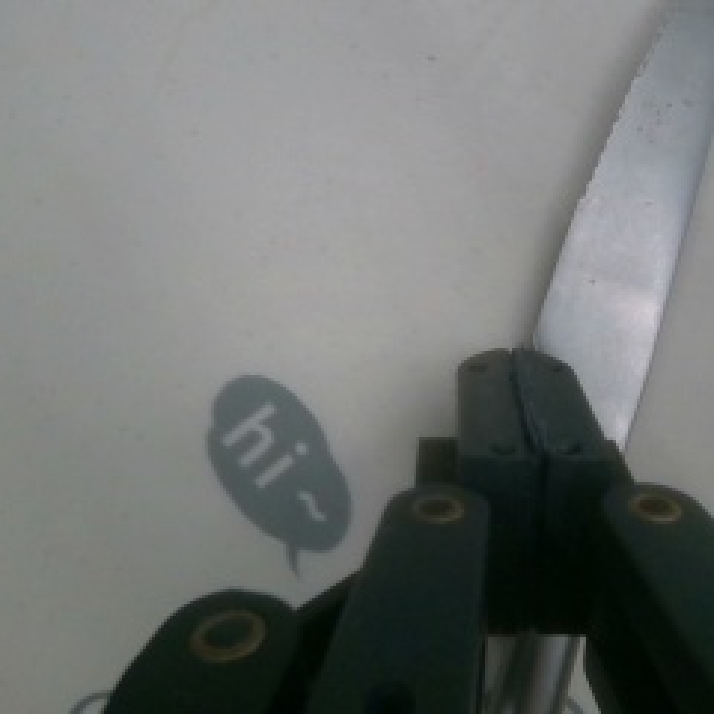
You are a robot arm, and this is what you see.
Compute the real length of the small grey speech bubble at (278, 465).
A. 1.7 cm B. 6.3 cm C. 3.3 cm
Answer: C
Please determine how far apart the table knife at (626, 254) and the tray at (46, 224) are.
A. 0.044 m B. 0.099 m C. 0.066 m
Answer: B
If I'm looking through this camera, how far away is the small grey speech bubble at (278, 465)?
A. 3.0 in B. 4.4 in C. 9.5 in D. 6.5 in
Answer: B
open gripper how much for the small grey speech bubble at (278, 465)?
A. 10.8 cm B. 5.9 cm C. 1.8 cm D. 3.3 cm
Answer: C
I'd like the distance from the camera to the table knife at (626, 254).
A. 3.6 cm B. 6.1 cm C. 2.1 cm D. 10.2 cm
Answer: D
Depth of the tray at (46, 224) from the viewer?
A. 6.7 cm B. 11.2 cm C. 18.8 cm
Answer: B
